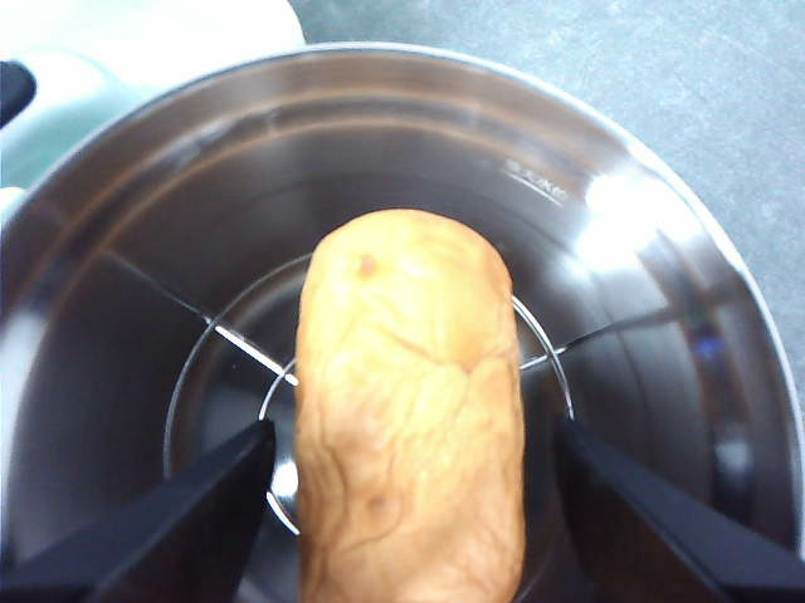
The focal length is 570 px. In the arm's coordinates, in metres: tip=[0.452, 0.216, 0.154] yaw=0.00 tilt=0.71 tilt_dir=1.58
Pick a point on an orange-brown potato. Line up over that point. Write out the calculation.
Orange-brown potato: at (410, 403)
Where the gripper would land: (417, 435)
Gap right in the picture ≈ -0.001 m
Gap up in the picture ≈ 0.003 m
Picture right, in the arm's axes = (cos(yaw), sin(yaw)) = (cos(0.00), sin(0.00)) = (1.000, 0.000)
Picture up, in the arm's axes = (-sin(yaw), cos(yaw)) = (0.000, 1.000)
Move = gap right * picture right + gap up * picture up = -0.001 * (1.000, 0.000) + 0.003 * (0.000, 1.000) = (-0.001, 0.003) m
Goal = tip + move = (0.452, 0.216) + (-0.001, 0.003) = (0.451, 0.219) m
Distance to move = sqrt((-0.001)^2 + 0.003^2) = 0.003 m
Lined up before moving (within 0.02 m)? 0.003 < 0.02, so yes
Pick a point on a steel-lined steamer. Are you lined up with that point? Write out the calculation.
Steel-lined steamer: at (604, 165)
Where the gripper would land: (417, 435)
Gap right in the picture ≈ 0.036 m
Gap up in the picture ≈ 0.049 m
Picture right, in the arm's axes = (cos(yaw), sin(yaw)) = (cos(0.00), sin(0.00)) = (1.000, 0.000)
Picture up, in the arm's axes = (-sin(yaw), cos(yaw)) = (0.000, 1.000)
Move = gap right * picture right + gap up * picture up = 0.036 * (1.000, 0.000) + 0.049 * (0.000, 1.000) = (0.036, 0.049) m
Goal = tip + move = (0.452, 0.216) + (0.036, 0.049) = (0.488, 0.265) m
Distance to move = sqrt(0.036^2 + 0.049^2) = 0.061 m
Lined up (within 0.02 m)? 0.061 >= 0.02, so no
